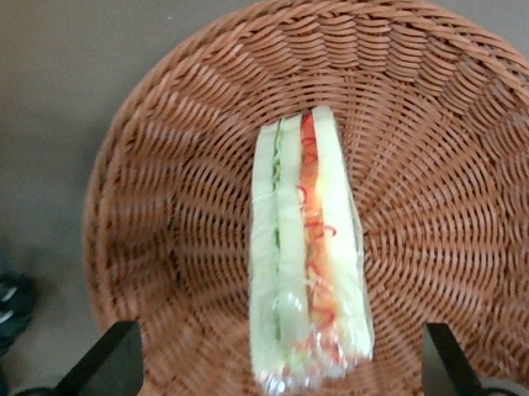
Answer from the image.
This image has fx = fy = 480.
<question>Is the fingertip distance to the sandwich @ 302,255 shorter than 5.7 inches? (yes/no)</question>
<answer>yes</answer>
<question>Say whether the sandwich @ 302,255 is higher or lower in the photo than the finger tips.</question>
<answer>higher</answer>
